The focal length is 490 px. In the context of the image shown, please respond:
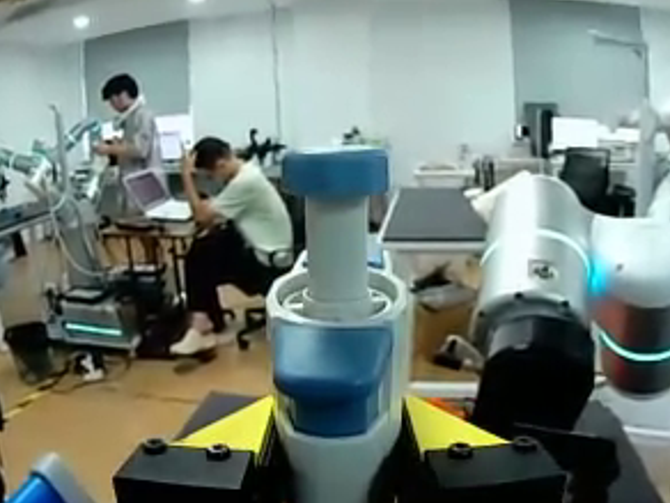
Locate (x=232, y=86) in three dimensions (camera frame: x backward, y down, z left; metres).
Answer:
(-5.339, -1.906, 1.189)

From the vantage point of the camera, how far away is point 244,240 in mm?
2529

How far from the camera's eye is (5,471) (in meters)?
1.499

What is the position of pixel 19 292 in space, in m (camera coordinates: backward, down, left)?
(-3.522, 0.397, 2.681)

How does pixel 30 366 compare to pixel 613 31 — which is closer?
pixel 30 366

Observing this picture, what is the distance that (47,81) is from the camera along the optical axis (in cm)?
503.6

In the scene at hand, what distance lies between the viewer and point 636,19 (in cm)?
443.0

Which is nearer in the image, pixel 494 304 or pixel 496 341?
pixel 496 341

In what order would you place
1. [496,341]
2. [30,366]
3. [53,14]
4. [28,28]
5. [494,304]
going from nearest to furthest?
[496,341] → [494,304] → [30,366] → [53,14] → [28,28]

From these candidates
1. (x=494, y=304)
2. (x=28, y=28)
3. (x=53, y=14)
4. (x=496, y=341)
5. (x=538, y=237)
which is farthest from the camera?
(x=28, y=28)

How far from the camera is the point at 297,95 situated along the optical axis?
16.869 feet

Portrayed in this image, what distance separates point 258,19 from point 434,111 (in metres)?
2.281

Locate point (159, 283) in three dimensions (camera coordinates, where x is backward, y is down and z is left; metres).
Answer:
(-2.709, 0.197, 1.019)

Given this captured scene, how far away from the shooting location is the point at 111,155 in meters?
2.871

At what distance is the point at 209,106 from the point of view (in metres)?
5.427

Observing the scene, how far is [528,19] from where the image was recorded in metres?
4.657

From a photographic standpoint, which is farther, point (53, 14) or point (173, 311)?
point (53, 14)

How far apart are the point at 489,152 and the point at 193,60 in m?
3.601

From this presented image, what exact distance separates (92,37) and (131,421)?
5364 mm

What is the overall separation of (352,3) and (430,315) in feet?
12.549

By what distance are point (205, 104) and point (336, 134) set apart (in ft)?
5.365

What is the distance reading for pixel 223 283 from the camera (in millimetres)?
2532

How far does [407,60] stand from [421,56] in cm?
16.1
